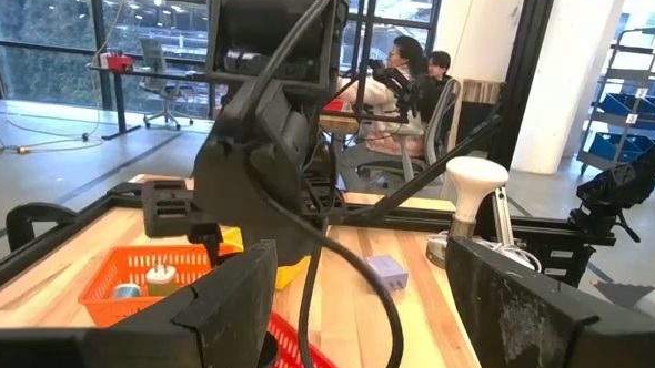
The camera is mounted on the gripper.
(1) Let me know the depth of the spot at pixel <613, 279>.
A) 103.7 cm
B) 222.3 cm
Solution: B
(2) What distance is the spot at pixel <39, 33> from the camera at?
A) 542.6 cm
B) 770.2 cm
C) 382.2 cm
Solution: C
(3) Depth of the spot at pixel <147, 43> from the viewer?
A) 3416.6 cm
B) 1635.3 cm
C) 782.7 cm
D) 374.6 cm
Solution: D
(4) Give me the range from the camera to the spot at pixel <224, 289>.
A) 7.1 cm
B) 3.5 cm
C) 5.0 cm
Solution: A
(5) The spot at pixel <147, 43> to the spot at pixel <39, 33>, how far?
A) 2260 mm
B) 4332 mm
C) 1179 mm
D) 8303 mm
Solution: C
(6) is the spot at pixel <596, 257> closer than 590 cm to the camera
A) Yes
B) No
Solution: A
